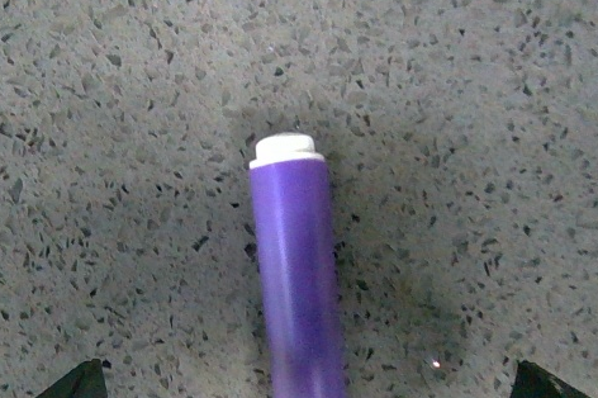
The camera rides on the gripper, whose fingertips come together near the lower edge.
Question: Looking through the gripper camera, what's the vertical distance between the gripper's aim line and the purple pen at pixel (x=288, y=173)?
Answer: 3.8 cm up

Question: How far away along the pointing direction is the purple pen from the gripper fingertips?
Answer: 1.7 cm

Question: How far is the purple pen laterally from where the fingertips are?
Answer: 0.3 cm left

